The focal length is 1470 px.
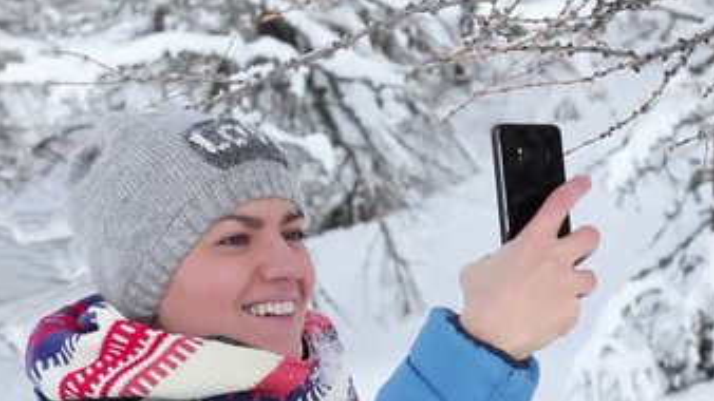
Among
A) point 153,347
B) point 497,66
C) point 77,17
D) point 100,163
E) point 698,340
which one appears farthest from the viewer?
point 497,66

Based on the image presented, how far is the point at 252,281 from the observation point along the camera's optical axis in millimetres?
2353

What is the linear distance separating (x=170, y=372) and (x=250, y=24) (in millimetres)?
9888

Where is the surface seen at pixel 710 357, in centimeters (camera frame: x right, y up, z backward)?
(254, -113, -1063)

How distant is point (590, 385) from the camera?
10.0m

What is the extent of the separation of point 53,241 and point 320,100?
3.00 metres

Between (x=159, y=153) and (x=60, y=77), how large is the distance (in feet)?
27.9

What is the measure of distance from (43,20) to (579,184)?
14.7 metres

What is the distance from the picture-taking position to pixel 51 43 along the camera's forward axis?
42.7 ft

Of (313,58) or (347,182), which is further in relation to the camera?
(347,182)

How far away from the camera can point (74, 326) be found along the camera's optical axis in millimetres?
2338

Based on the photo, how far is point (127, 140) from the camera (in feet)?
8.46

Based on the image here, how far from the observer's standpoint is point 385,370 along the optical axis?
12570 mm

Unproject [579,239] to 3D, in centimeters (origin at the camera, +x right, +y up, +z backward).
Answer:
(25, -4, -164)

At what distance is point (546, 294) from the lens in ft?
5.30

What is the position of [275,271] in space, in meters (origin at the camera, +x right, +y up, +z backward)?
(-0.13, -0.11, -2.34)

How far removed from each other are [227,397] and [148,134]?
0.62 m

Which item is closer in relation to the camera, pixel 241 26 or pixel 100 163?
pixel 100 163

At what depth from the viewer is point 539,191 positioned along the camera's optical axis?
1.74m

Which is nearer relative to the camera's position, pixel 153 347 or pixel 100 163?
pixel 153 347

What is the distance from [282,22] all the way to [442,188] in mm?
5672

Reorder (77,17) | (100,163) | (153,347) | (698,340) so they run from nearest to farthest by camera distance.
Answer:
1. (153,347)
2. (100,163)
3. (698,340)
4. (77,17)

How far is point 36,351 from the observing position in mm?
2273
